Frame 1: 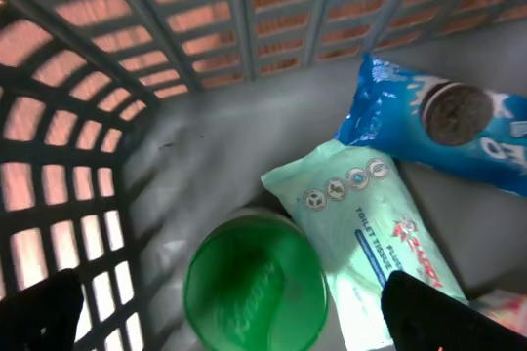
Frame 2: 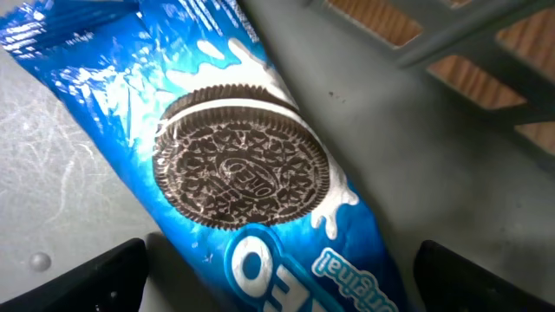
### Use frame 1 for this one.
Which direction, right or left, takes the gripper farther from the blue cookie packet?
left

